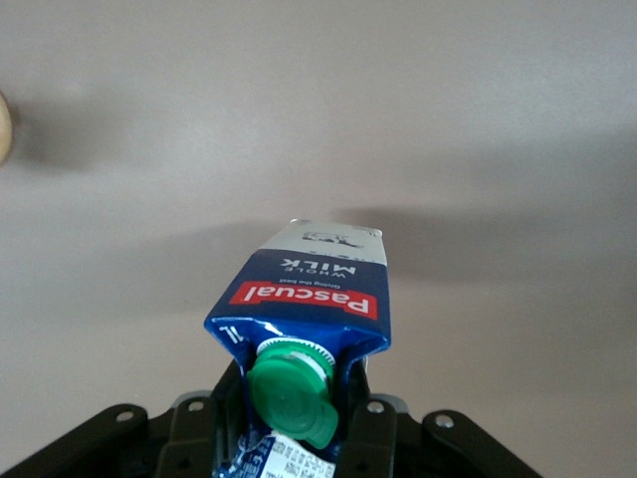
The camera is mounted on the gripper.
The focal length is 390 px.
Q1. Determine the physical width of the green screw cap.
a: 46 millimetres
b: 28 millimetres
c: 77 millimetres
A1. b: 28 millimetres

